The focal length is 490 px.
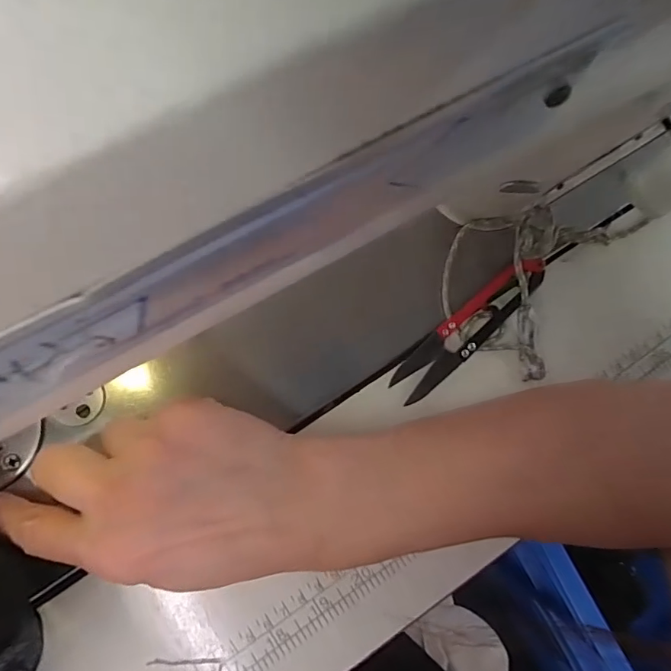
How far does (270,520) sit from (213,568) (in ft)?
0.095

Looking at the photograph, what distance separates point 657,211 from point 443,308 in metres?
0.109

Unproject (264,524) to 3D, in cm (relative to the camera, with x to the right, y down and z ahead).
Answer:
(-2.9, 7.7, 19.8)

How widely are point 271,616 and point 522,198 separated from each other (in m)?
0.254

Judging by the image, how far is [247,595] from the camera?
246 millimetres

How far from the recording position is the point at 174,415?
0.200 metres

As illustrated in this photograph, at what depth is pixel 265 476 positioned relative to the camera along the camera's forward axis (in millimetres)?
200

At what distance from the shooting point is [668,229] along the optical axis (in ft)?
0.939

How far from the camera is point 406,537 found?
0.685ft

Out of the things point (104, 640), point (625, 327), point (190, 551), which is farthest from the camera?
point (625, 327)

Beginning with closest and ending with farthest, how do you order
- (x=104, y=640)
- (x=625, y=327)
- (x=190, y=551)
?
(x=190, y=551), (x=104, y=640), (x=625, y=327)

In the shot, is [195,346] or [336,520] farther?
[195,346]

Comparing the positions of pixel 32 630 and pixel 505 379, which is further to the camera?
pixel 505 379

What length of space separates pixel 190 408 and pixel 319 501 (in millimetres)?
66

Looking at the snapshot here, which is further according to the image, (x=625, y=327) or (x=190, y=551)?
(x=625, y=327)

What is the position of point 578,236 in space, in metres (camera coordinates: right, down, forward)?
(0.140, -0.057, 0.281)

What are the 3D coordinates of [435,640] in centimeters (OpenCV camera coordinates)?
(8.4, 25.6, 40.9)

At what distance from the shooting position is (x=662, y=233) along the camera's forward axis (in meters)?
0.295

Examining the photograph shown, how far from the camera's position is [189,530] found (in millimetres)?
193

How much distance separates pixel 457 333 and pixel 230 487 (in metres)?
0.145

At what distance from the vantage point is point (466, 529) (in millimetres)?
217

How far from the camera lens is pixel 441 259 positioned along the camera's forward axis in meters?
0.271
